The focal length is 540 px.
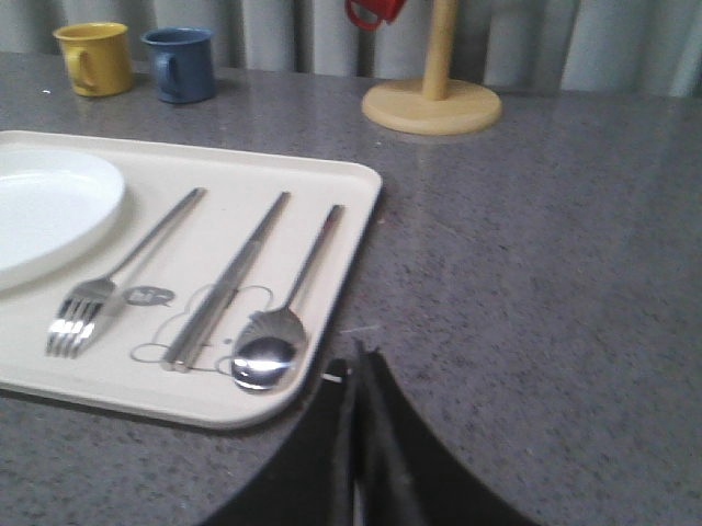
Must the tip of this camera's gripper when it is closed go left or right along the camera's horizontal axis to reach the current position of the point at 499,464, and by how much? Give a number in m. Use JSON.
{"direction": "right", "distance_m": 0.062}

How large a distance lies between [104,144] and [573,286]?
402mm

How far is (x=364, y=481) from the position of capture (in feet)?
0.304

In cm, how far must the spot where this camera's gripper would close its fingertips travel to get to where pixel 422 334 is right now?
18.6

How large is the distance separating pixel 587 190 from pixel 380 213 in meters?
0.170

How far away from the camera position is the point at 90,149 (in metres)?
0.487

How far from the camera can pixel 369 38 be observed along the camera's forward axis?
67.5 cm

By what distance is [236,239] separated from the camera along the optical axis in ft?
1.225

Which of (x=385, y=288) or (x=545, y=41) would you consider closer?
(x=385, y=288)

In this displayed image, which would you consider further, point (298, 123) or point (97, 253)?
point (298, 123)

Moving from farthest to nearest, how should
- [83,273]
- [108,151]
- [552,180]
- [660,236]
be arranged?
[108,151] → [552,180] → [660,236] → [83,273]

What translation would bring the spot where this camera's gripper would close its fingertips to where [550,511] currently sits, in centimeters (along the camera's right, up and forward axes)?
(7.7, -7.2, 9.9)

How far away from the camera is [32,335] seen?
29.7 cm

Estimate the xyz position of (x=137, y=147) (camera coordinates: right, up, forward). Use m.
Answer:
(-0.185, 0.091, 0.479)

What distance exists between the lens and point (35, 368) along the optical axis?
27.7 cm

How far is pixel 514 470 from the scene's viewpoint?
0.756 ft

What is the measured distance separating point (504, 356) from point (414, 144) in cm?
27.5

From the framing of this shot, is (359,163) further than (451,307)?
Yes

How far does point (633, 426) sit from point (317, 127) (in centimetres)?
39.0

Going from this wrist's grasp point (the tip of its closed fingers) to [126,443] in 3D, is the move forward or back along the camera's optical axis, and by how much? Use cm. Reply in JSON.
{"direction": "forward", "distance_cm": 12.6}

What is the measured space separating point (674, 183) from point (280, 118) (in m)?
0.364

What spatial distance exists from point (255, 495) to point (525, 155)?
0.469 metres

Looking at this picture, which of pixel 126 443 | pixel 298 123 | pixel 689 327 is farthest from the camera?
pixel 298 123

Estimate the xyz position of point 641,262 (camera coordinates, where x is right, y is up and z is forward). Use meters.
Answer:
(0.190, -0.008, 0.353)

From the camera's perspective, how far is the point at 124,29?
61.6 centimetres

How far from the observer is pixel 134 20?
725mm

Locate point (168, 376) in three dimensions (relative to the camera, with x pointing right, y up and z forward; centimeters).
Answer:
(-9.0, -6.3, 27.2)
